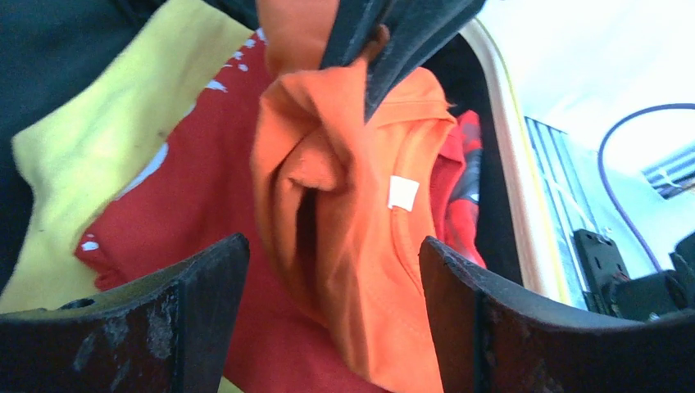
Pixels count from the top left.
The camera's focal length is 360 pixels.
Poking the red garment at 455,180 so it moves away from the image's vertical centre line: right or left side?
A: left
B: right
A
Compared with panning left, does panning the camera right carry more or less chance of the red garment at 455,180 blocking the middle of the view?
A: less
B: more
B
